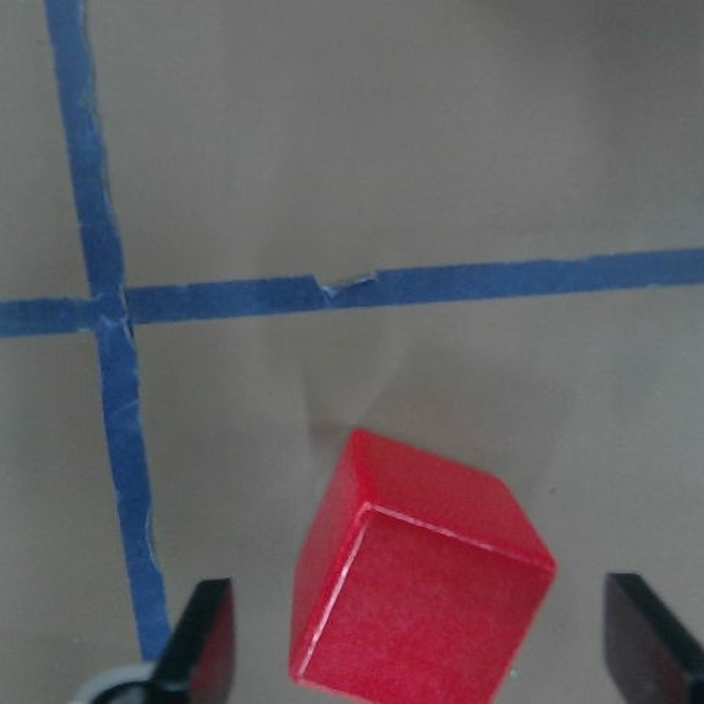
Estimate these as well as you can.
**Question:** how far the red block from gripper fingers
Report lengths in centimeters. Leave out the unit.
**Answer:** 1

